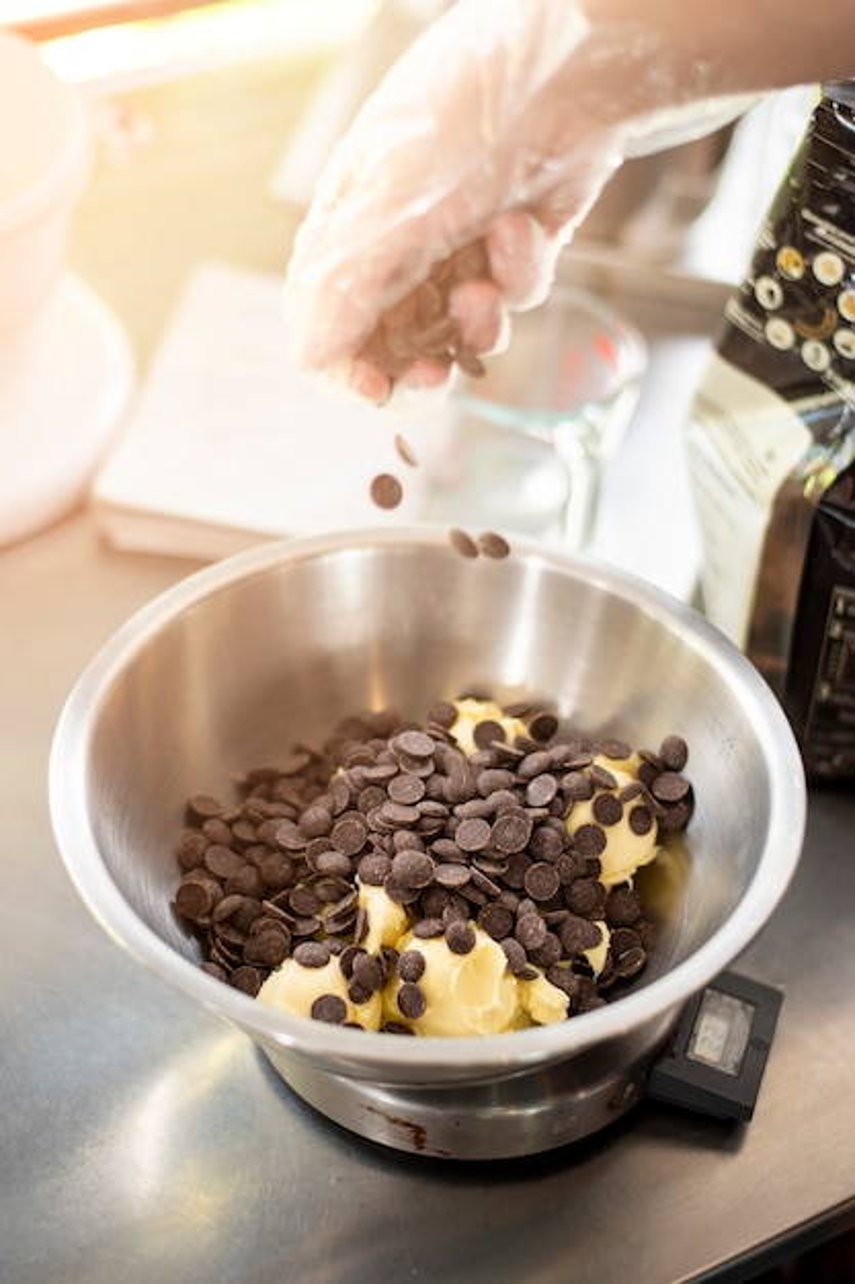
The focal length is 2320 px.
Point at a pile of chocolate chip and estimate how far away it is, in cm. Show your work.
Position in the image: (425, 854)
Edge pixels: (183, 878), (687, 821)
Size in the image = sqrt((687 - 183)^2 + (878 - 821)^2) = 507 px
Actual size: about 18.1 cm
Depth = focal length * actual size / size in the image = 2320 * 18.1 / 507 = 82.8 cm
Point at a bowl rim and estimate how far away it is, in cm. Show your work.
Position in the image: (368, 1042)
Edge pixels: (48, 790), (792, 870)
Size in the image = sqrt((792 - 48)^2 + (870 - 790)^2) = 748 px
Actual size: about 24.0 cm
Depth = focal length * actual size / size in the image = 2320 * 24.0 / 748 = 74.4 cm
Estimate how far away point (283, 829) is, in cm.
84.3
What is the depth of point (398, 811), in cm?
82.3
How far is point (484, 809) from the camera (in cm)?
82.4
